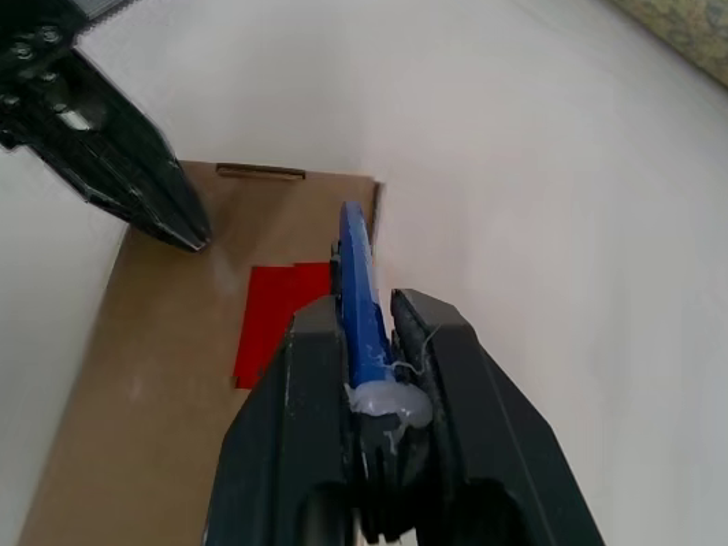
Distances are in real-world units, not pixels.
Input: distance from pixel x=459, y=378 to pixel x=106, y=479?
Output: about 13.1 cm
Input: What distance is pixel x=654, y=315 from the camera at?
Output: about 25.2 cm
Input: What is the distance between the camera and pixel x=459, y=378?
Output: about 6.9 cm
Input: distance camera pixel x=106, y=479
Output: about 15.5 cm
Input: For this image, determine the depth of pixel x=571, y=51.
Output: about 32.6 cm
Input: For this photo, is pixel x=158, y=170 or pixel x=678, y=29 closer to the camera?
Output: pixel x=158, y=170
